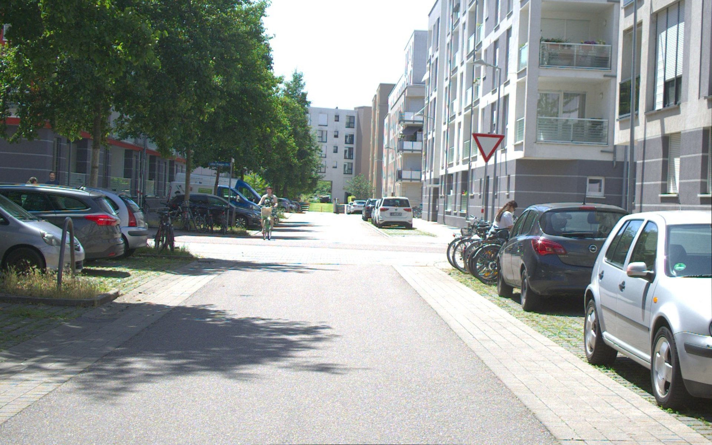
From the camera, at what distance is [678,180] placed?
27652 millimetres

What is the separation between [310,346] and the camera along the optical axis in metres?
12.6

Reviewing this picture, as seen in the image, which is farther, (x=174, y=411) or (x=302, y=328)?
(x=302, y=328)

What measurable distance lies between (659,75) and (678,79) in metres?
1.17

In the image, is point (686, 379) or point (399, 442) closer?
point (399, 442)

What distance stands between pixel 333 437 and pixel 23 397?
2.61 meters

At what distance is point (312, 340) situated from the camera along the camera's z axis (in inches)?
518

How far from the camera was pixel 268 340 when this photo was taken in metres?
13.1

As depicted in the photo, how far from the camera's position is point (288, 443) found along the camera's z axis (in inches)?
301

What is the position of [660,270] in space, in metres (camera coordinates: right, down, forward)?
(2.39, 0.40, 9.90)

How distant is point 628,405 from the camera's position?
9.33 meters

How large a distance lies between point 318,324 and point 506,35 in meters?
44.5

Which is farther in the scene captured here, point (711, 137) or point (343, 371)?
point (711, 137)

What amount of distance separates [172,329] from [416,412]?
5.62m

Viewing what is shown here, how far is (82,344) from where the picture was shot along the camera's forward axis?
12.6 metres

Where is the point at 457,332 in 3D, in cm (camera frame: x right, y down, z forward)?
(116, 126, 1412)

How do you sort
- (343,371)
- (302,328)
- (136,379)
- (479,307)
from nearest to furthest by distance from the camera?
1. (136,379)
2. (343,371)
3. (302,328)
4. (479,307)

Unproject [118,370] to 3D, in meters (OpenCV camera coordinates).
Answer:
(-1.97, 1.27, 10.64)

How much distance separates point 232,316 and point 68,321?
204 centimetres

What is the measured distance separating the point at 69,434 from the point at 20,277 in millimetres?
10104

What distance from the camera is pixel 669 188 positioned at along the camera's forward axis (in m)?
28.0

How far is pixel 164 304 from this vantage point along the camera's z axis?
17215 millimetres

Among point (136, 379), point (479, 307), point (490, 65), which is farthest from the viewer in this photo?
point (490, 65)
